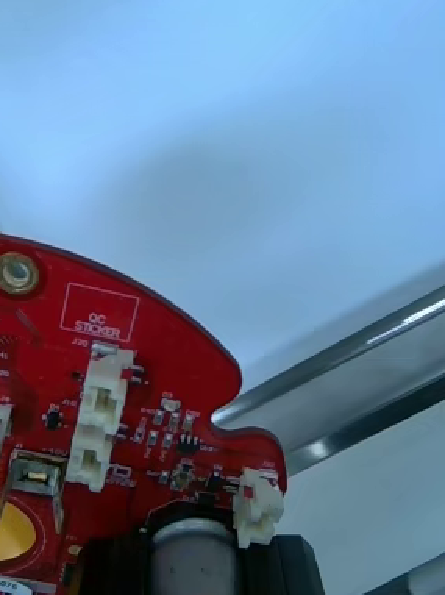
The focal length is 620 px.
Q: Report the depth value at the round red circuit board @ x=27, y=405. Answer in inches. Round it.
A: 4 in
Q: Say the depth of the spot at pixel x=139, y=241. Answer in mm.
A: 210 mm
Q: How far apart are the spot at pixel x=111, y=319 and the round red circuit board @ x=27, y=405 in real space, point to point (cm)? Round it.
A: 2 cm
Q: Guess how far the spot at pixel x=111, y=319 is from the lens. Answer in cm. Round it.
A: 9 cm
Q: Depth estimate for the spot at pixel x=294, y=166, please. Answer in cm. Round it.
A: 21 cm
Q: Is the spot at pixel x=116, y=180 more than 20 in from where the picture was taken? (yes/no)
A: no
